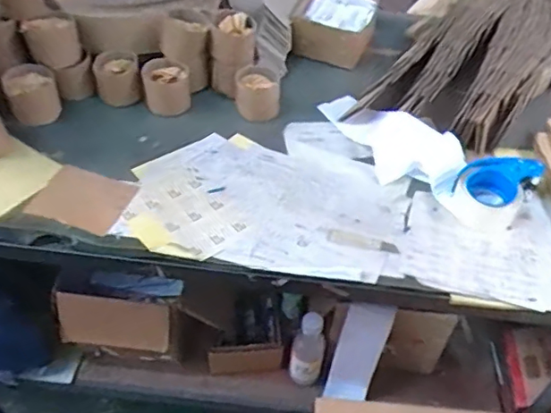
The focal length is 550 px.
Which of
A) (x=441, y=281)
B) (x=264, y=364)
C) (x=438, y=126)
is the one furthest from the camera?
(x=264, y=364)

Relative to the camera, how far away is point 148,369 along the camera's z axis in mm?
1146

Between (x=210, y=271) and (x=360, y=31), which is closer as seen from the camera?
(x=210, y=271)

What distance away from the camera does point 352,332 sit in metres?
1.041

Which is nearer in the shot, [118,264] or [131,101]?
[118,264]

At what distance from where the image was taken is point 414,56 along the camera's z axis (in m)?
1.112

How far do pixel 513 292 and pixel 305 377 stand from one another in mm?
479

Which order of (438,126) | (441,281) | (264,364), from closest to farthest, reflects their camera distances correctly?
(441,281) → (438,126) → (264,364)

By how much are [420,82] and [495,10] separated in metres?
0.334

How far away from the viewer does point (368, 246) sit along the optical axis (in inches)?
33.26

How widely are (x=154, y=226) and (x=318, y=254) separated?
0.834ft

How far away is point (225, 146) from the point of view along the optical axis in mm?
1000

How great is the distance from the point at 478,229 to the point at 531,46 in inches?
19.02

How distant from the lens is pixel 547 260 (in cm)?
82.5

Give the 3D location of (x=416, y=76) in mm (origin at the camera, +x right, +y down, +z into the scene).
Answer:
(276, -255, 1071)

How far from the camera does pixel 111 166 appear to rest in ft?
3.414

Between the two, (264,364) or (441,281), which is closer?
(441,281)

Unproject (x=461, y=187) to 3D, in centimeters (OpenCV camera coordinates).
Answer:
(30.5, -3.2, 89.7)

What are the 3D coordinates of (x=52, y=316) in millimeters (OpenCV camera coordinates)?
(-427, 210, 1089)

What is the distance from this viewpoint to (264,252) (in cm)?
83.2

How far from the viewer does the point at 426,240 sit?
33.40 inches

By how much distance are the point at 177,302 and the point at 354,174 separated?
44.1 cm

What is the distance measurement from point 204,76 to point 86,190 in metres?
0.321
